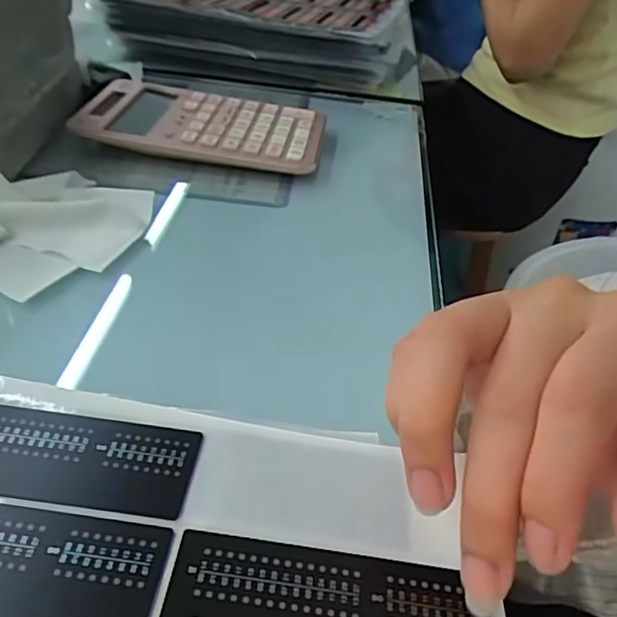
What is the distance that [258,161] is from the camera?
42.2cm

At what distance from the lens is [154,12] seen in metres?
0.562

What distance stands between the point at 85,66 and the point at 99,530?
42.5 centimetres

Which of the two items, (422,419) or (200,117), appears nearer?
(422,419)

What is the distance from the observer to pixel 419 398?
0.531 feet

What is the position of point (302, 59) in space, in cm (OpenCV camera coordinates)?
(-0.5, -22.8, 55.4)

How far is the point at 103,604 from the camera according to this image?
0.170 m

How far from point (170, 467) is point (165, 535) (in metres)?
0.026

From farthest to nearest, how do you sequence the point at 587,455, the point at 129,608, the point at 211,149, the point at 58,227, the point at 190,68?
the point at 190,68
the point at 211,149
the point at 58,227
the point at 129,608
the point at 587,455

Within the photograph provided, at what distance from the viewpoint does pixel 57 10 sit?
0.472 m

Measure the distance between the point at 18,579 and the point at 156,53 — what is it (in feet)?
1.748

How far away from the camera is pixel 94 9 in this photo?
22.76 inches

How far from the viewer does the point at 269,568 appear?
183mm

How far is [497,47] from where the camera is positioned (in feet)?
2.756

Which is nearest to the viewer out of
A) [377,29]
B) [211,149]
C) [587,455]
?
[587,455]

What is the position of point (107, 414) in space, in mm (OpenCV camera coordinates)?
(-74, 39, 223)

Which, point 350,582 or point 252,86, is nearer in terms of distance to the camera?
point 350,582

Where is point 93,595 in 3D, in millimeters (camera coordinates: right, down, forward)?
(-61, 81, 172)

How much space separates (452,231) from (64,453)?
889mm

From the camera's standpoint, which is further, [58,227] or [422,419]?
[58,227]

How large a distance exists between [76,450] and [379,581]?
0.110 m

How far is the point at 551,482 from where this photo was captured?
0.490 feet

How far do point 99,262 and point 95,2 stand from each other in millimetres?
369
